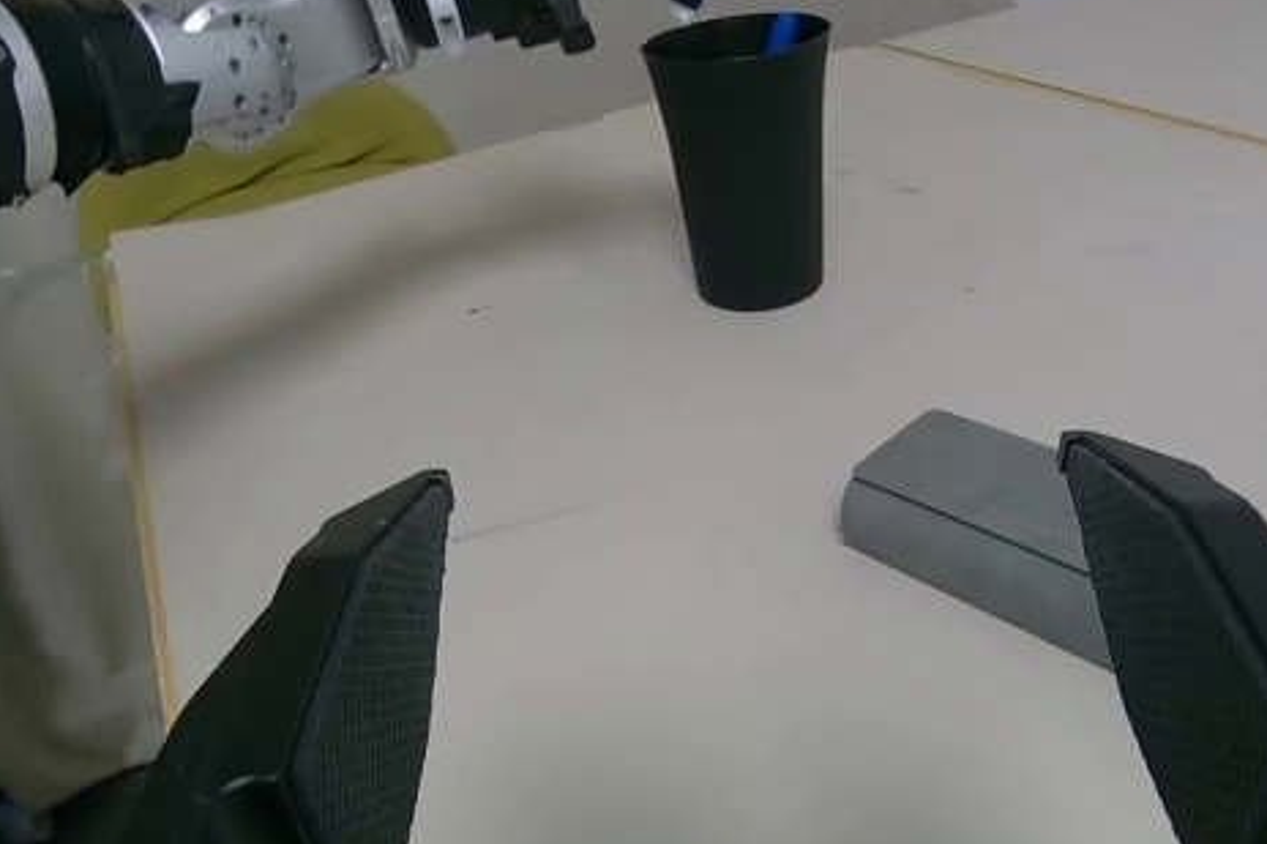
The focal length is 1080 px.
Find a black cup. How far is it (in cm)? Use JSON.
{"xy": [735, 80], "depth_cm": 44.6}
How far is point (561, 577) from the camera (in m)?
0.355
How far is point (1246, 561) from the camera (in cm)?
9.5
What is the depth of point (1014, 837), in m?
0.251
